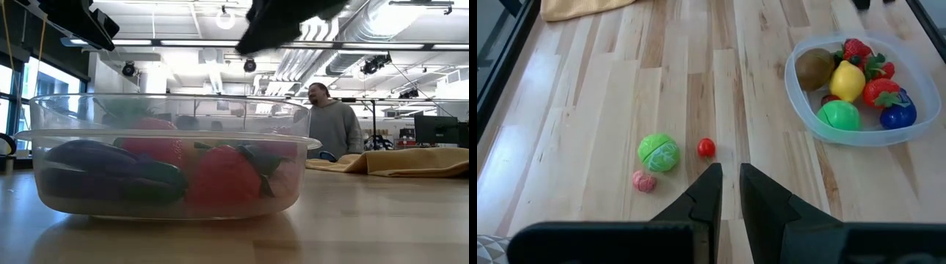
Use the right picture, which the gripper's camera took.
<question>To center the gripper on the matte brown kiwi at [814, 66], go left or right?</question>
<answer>right</answer>
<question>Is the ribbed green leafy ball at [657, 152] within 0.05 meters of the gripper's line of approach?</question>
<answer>no</answer>
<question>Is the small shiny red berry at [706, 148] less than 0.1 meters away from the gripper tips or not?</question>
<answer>no</answer>
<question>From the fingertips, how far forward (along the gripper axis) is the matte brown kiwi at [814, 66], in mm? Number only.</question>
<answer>230</answer>
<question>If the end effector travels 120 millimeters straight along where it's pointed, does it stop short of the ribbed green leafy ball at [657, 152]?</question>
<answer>yes</answer>
